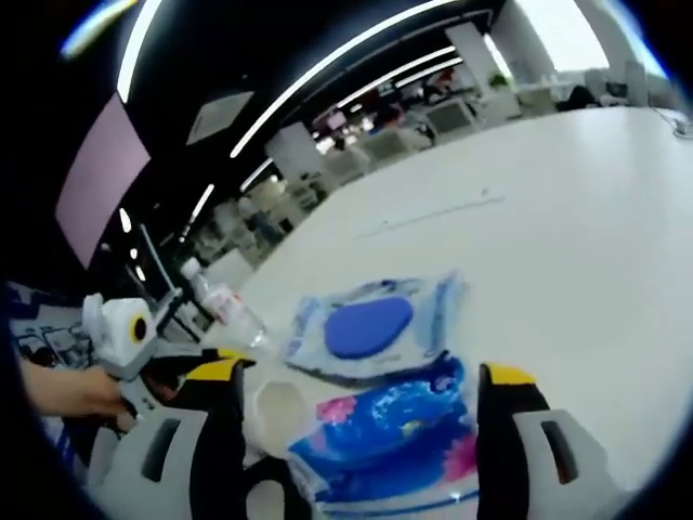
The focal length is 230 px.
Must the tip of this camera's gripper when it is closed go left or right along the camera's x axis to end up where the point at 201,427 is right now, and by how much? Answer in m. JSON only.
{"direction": "left", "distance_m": 0.060}

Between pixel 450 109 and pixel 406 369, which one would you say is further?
pixel 450 109

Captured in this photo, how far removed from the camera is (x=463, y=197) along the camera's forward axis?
14.04 inches

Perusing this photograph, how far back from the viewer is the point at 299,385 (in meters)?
0.23

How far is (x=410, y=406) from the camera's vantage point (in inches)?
5.49

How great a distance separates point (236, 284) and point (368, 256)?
188.1 centimetres

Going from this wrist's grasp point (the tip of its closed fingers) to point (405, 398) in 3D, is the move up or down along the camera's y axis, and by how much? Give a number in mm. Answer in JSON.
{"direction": "down", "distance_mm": 45}

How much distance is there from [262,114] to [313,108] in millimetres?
1383

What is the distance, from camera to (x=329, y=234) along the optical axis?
58.9 centimetres

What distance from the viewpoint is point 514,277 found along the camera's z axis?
0.594 ft

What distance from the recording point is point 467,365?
0.489 ft

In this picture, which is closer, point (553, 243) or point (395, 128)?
point (553, 243)

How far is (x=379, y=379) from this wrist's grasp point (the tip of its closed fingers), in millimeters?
69

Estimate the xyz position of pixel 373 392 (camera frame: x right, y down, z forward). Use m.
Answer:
(0.013, 0.106, 0.169)

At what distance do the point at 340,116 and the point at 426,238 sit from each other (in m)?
3.41

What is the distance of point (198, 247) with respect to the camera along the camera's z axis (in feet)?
14.62

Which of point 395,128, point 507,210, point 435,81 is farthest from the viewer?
point 435,81

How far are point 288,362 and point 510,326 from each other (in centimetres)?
23.9

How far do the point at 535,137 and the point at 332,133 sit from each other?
3311 mm

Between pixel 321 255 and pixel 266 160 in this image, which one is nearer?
pixel 321 255

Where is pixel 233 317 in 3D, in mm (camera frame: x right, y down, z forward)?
(-196, 84, 318)

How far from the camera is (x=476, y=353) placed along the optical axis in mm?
152

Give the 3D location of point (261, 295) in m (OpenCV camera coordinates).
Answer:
(-0.237, 0.076, 0.528)

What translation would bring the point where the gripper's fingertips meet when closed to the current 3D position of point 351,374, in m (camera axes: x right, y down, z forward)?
(-0.017, 0.041, 0.058)

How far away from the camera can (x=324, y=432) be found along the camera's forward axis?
0.453ft

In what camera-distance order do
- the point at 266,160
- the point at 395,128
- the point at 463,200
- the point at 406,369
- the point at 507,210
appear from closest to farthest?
the point at 406,369 → the point at 507,210 → the point at 463,200 → the point at 395,128 → the point at 266,160

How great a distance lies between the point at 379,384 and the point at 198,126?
11.654 ft
